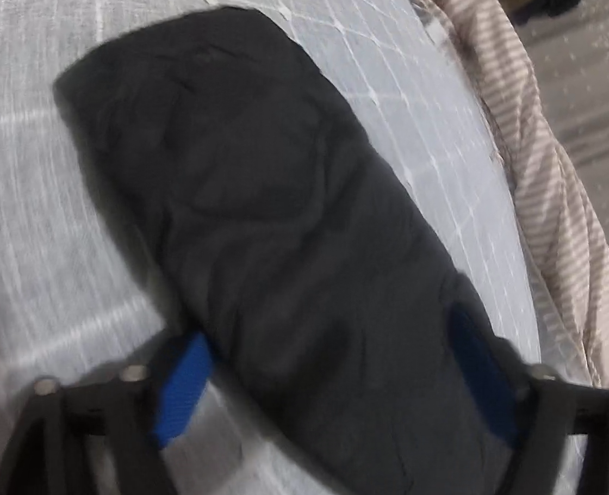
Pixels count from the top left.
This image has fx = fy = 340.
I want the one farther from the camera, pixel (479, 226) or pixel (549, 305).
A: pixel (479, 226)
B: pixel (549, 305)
B
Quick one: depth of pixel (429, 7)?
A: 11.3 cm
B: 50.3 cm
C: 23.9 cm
B
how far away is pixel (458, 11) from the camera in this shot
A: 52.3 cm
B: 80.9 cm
A
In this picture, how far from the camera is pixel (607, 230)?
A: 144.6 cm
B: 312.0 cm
A
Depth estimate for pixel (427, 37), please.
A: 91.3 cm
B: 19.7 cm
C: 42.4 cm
C
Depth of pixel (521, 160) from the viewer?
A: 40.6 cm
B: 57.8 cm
B
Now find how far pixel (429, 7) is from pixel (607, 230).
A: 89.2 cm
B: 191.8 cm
B
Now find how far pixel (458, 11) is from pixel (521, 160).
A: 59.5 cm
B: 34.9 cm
B
